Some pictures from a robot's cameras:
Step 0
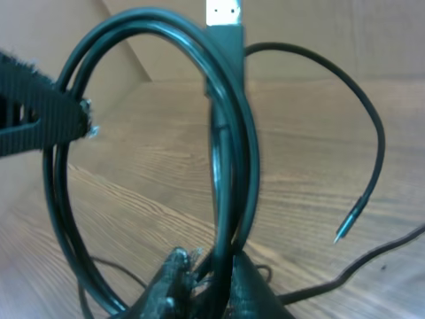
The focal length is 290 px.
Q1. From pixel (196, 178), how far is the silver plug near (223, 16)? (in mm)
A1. 450 mm.

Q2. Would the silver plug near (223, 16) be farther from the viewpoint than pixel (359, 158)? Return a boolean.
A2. False

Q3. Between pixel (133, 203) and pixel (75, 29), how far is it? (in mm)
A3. 593 mm.

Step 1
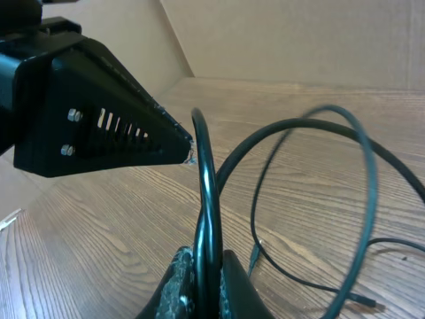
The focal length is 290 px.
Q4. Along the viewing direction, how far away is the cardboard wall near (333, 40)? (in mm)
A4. 575 mm.

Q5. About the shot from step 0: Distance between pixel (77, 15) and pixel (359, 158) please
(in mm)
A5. 854 mm.

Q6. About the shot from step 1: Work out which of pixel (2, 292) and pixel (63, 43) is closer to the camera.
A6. Pixel (63, 43).

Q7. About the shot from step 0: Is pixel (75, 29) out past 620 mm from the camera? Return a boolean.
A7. True

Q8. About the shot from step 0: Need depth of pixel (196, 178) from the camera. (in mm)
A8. 542 mm.

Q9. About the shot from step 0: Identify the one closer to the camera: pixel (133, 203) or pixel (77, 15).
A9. Pixel (133, 203).

